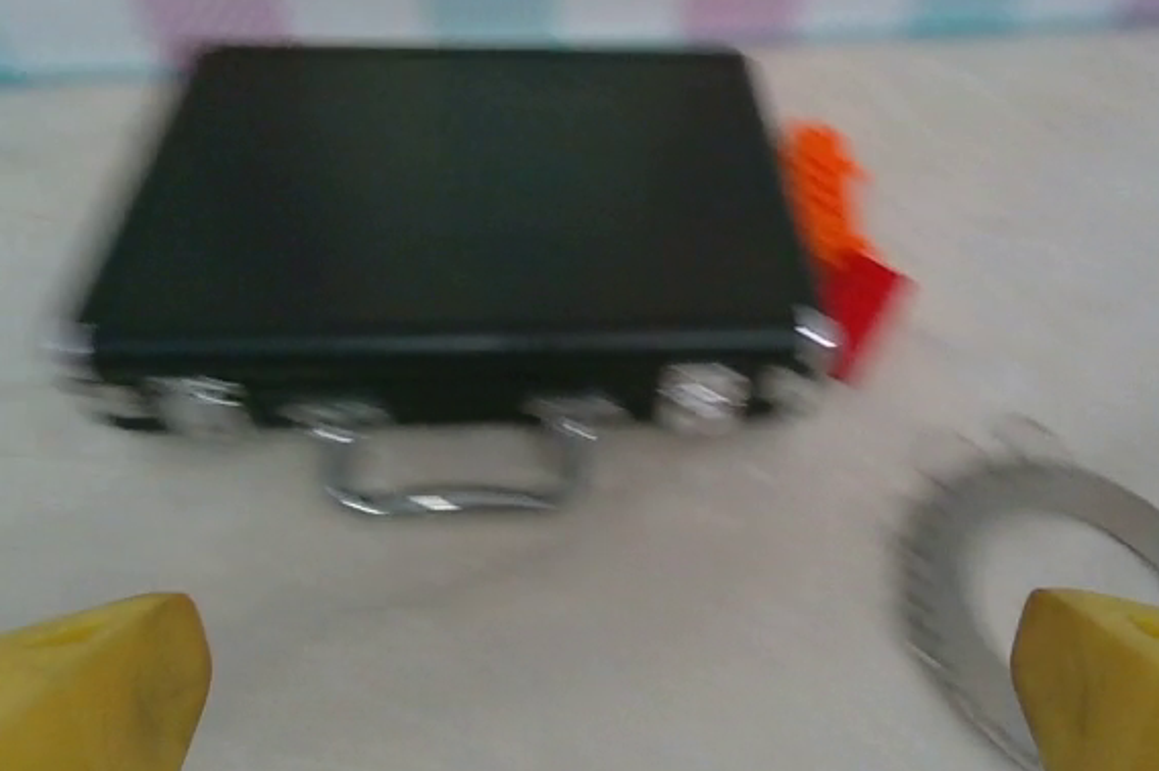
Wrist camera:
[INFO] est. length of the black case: 28.2 cm
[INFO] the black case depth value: 33.2 cm
